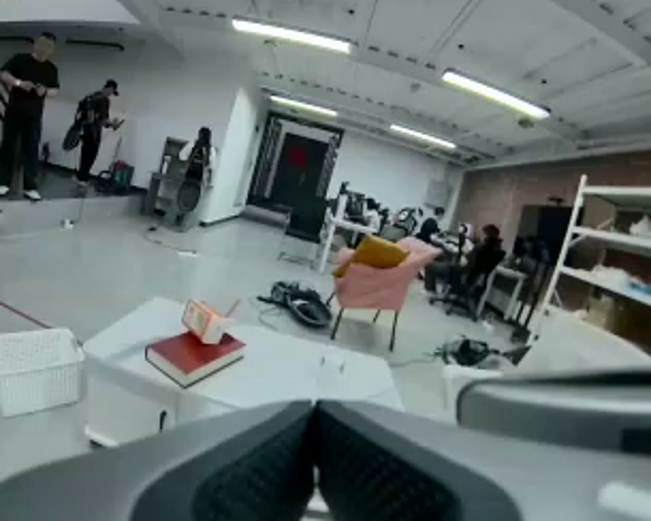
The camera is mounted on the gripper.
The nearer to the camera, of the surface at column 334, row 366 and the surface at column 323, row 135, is the surface at column 334, row 366.
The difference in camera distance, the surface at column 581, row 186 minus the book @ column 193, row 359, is 6.3ft.
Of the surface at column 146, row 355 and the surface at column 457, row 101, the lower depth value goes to the surface at column 146, row 355.
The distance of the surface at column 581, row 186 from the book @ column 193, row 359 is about 12.2ft.
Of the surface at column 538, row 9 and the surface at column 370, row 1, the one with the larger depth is the surface at column 370, row 1.
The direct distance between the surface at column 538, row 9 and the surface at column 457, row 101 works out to 8.0ft.
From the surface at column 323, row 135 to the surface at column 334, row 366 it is 17.2ft.
